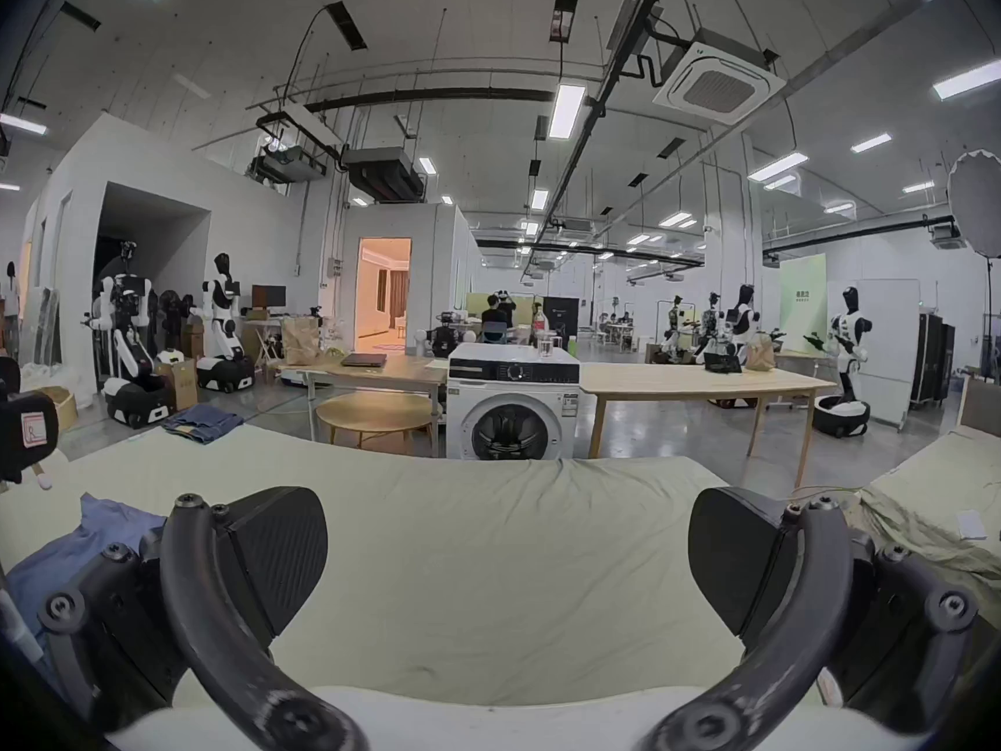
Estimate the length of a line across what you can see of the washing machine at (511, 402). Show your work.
Physical size ~ 57.7 cm
Edge pixels: (447, 400), (578, 405)
Size in pixels = sqrt((578 - 447)**2 + (405 - 400)**2) = 131 px
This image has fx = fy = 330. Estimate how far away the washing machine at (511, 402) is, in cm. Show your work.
Distance from the camera = focal length * physical size / size in pixels = 330 * 57.7 / 131 = 145.4 cm
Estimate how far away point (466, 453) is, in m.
1.44
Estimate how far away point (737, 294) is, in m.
5.26
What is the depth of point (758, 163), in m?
5.40
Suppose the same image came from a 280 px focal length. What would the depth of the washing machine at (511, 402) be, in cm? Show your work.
Distance from the camera = focal length * physical size / size in pixels = 280 * 57.7 / 131 = 123.3 cm
